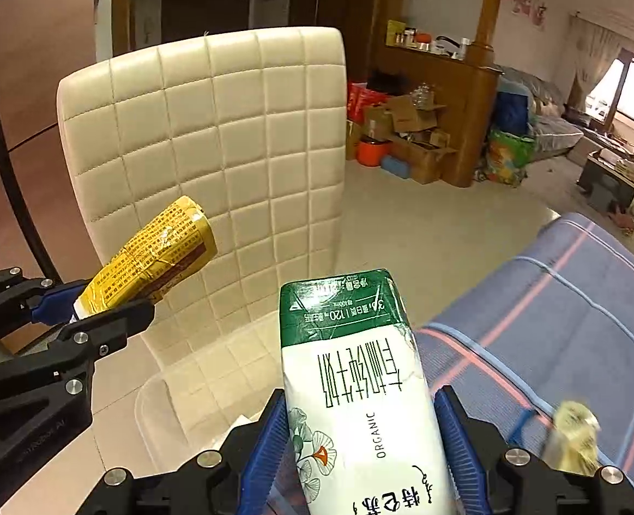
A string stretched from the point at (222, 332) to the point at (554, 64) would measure 5.732 m.
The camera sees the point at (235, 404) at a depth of 0.494 m.
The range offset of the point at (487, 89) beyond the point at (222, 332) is 1.142 m.
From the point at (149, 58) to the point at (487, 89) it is 2.045 m.
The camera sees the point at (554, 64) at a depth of 3.563 m.
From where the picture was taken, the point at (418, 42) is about 1.972 m away.
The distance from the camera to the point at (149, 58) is 0.309 m.
